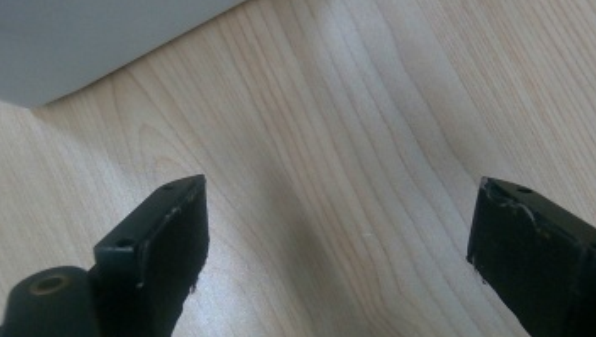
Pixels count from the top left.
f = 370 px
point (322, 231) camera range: 15.2 centimeters
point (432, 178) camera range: 15.7 centimeters
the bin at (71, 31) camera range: 11.8 centimeters
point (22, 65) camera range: 12.0 centimeters
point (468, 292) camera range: 15.2 centimeters
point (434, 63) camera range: 16.2 centimeters
